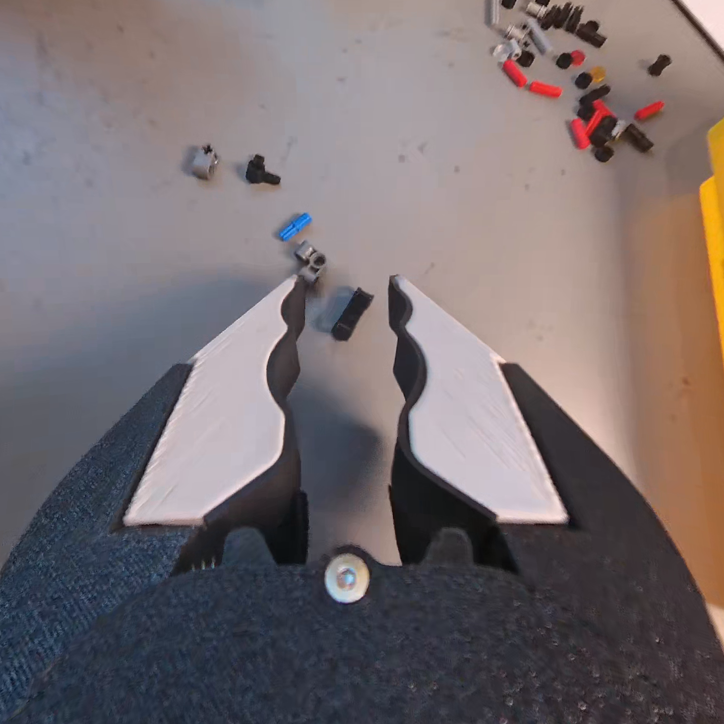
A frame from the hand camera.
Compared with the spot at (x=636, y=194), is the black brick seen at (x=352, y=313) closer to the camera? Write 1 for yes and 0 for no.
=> 1
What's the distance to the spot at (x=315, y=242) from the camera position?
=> 0.175 m
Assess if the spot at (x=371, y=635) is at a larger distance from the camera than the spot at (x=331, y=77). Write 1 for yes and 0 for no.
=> 0
